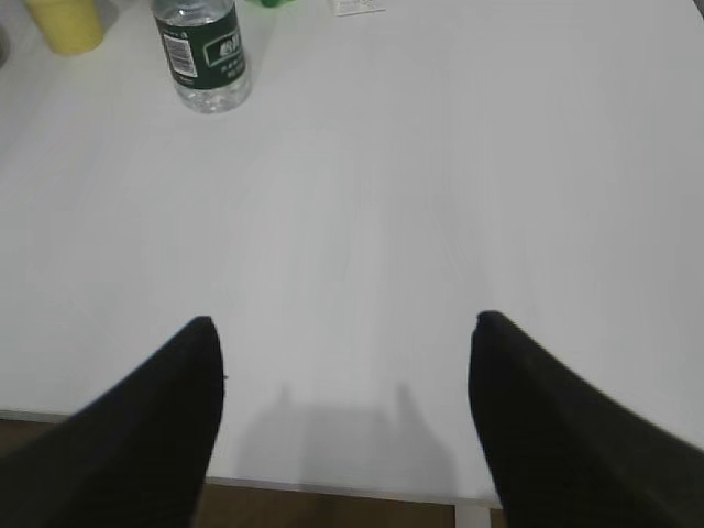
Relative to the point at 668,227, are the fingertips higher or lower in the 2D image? lower
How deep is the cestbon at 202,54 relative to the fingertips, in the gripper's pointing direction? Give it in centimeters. 31.0 cm
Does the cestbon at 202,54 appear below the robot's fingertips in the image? no
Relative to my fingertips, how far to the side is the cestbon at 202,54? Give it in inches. left: 3.9 in
